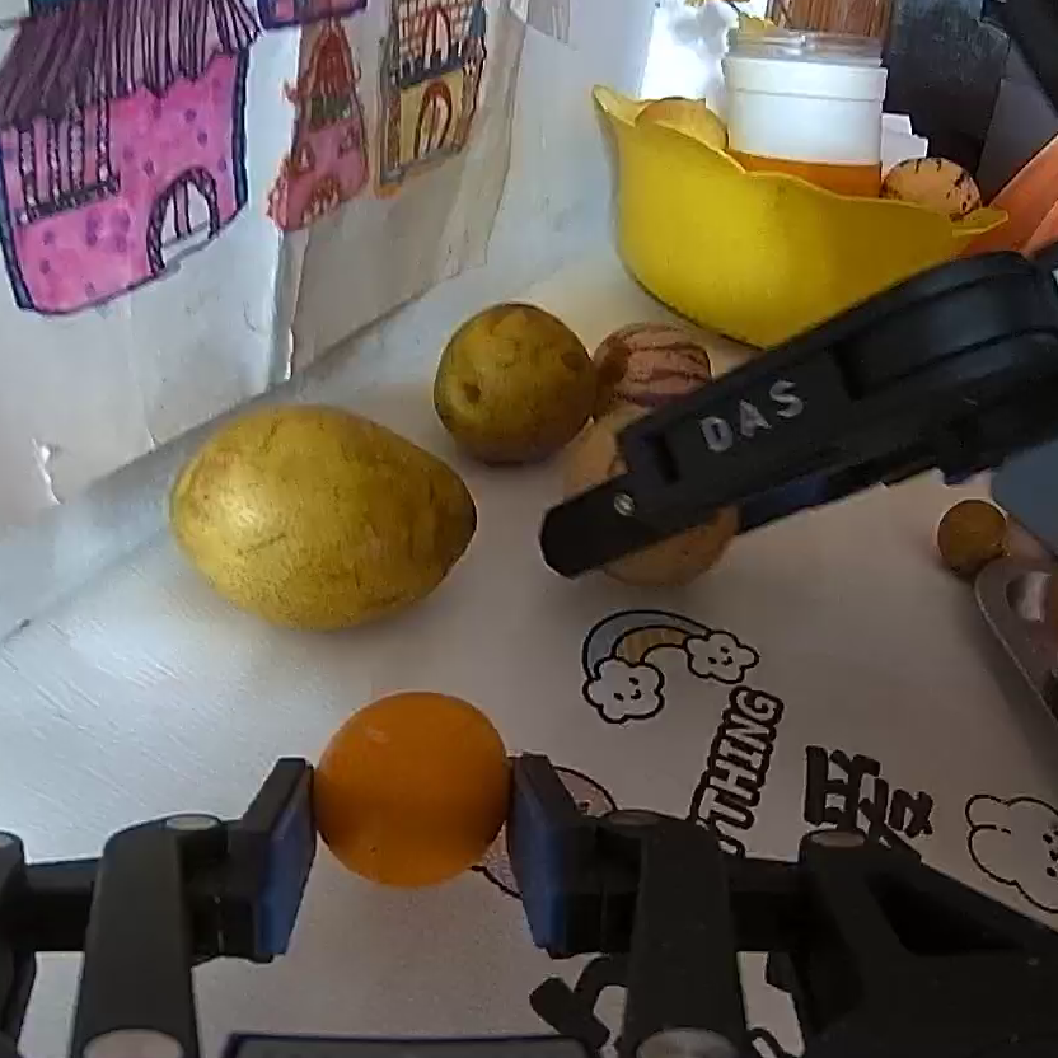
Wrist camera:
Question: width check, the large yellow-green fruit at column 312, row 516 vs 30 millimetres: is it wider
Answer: Yes

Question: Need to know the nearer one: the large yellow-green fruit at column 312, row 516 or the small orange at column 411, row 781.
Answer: The small orange

